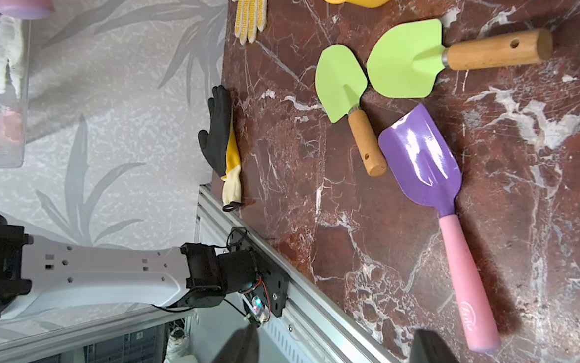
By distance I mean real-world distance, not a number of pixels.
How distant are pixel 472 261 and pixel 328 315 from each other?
0.783 feet

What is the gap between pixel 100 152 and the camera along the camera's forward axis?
2.441ft

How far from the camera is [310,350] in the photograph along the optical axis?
1.612 feet

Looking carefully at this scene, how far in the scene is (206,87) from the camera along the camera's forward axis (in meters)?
0.81

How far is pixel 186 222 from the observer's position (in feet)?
2.89

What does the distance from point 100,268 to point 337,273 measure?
0.930 feet

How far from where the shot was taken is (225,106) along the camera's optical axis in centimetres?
66.9

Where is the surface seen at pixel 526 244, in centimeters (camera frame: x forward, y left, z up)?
(25.0, -19.1, -4.7)

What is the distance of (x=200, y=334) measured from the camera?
2.846 feet

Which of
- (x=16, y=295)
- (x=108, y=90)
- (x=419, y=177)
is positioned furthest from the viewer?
(x=108, y=90)

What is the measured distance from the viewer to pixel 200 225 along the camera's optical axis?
2.836 feet

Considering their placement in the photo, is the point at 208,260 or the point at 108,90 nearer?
the point at 208,260

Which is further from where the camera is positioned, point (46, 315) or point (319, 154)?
point (46, 315)

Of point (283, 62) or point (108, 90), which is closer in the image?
point (283, 62)

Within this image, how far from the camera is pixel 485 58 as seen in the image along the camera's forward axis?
243 millimetres

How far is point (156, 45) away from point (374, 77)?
552 mm

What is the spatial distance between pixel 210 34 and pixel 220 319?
59.5 centimetres

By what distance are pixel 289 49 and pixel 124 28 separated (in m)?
0.38

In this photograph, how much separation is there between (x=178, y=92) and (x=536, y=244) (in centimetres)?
73.5

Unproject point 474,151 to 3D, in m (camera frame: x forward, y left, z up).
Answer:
(0.281, -0.167, 0.025)

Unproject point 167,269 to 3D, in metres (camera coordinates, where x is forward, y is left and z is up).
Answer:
(0.502, 0.165, -0.111)

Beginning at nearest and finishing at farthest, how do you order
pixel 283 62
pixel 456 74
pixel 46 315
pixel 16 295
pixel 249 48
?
pixel 456 74, pixel 16 295, pixel 283 62, pixel 249 48, pixel 46 315

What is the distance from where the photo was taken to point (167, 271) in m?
0.50
